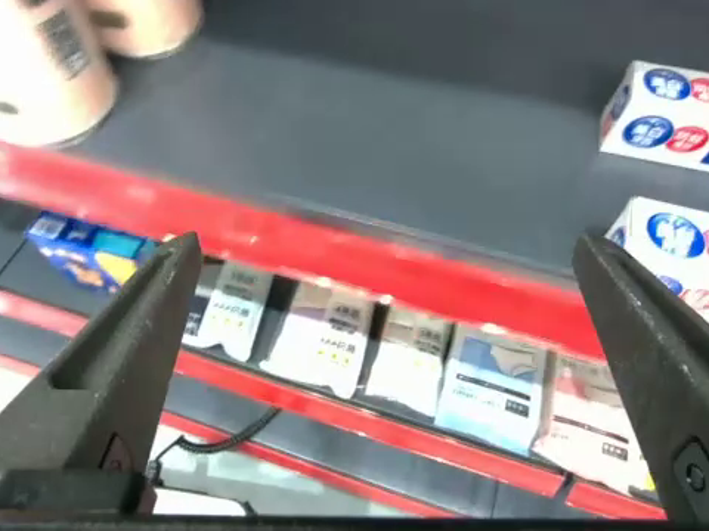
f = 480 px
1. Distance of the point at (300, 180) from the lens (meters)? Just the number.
0.32
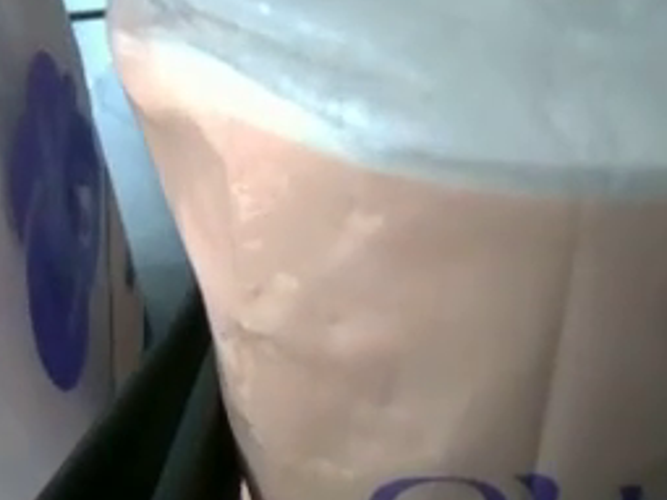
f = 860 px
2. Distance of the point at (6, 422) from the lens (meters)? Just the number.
0.18
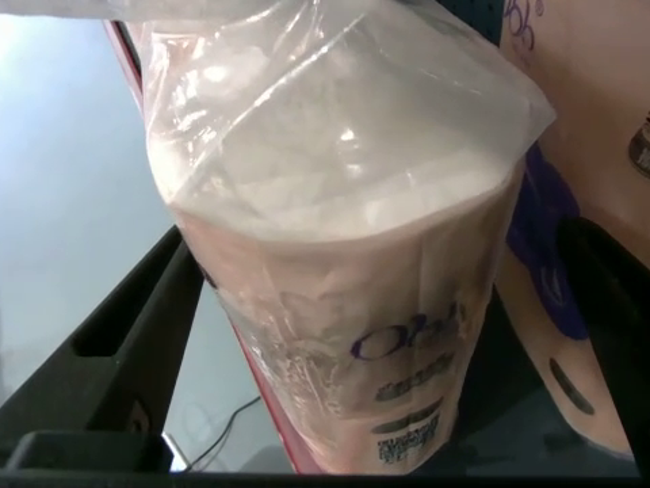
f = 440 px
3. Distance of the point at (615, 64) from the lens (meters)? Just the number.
0.10
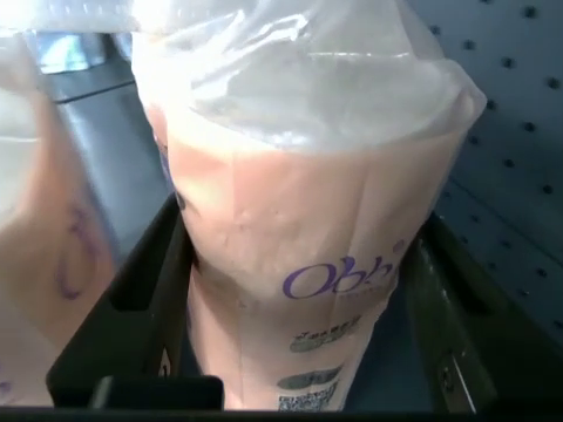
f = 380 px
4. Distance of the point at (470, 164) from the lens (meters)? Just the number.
0.25
